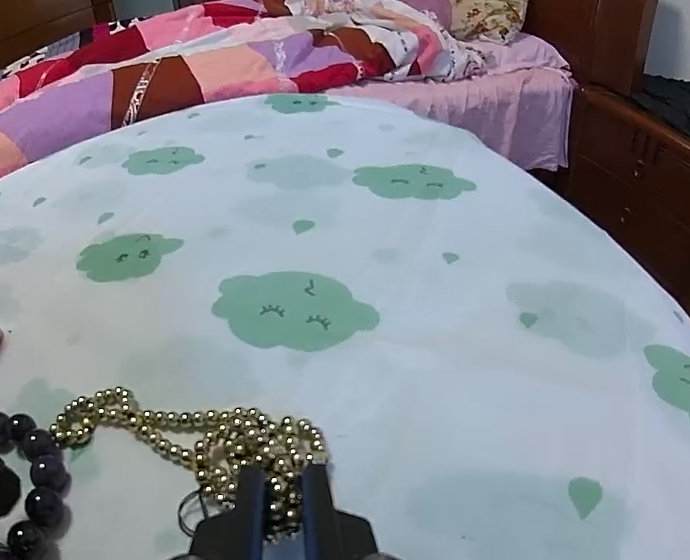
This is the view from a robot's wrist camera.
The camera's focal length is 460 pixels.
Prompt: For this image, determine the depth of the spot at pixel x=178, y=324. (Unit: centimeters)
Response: 18.6 cm

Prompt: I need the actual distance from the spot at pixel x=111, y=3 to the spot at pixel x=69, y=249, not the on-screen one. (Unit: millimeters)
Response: 2915 mm

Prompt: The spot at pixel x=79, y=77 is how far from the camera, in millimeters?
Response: 834 mm

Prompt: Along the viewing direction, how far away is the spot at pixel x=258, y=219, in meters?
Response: 0.245 m

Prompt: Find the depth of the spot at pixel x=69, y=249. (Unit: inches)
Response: 9.5 in

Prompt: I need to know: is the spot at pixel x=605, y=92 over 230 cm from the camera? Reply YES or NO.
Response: NO

